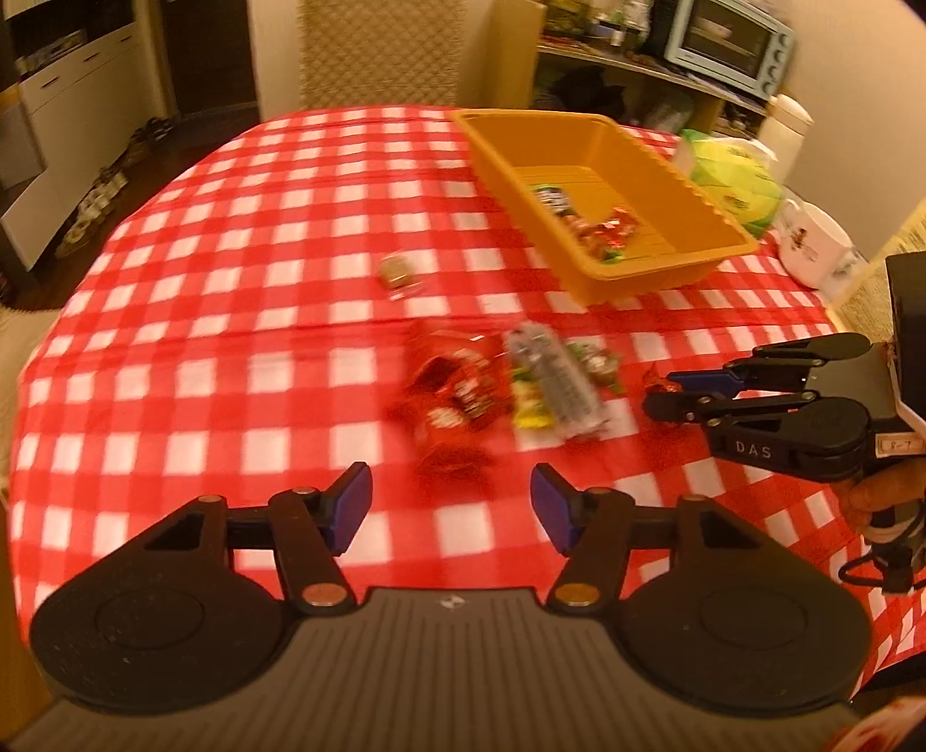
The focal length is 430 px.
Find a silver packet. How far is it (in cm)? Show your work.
Location: (550, 376)
Opposite edges: (520, 325), (591, 431)
Apparent size = √((591 − 520)² + (431 − 325)²) = 128 px
Physical size ≈ 7.9 cm
Distance = focal length × physical size ÷ apparent size = 430 × 7.9 ÷ 128 = 26.5 cm
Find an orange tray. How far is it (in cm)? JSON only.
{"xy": [585, 144], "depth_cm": 46.5}
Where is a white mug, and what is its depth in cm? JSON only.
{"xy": [811, 243], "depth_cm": 36.4}
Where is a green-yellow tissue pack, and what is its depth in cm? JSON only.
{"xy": [732, 179], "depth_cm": 39.9}
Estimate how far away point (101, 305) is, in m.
0.29
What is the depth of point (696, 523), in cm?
7.7
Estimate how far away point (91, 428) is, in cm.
22.6
